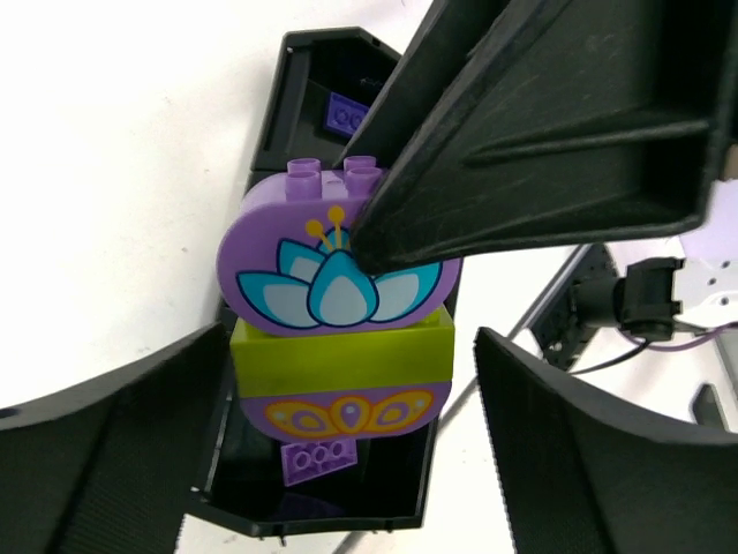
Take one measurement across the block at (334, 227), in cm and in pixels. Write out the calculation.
Real span ~ 4.3 cm
Edges: (331, 171), (342, 332)
Span in the image = sqrt((342 - 331)**2 + (332 - 171)**2) = 161 px
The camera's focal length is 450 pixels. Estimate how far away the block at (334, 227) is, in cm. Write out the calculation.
Depth = focal length * real span / span in the image = 450 * 4.3 / 161 = 12.0 cm
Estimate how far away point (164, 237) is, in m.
0.33
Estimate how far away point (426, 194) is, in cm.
10.1
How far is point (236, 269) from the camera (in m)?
0.11
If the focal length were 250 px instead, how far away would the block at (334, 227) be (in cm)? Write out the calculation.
Depth = focal length * real span / span in the image = 250 * 4.3 / 161 = 6.7 cm
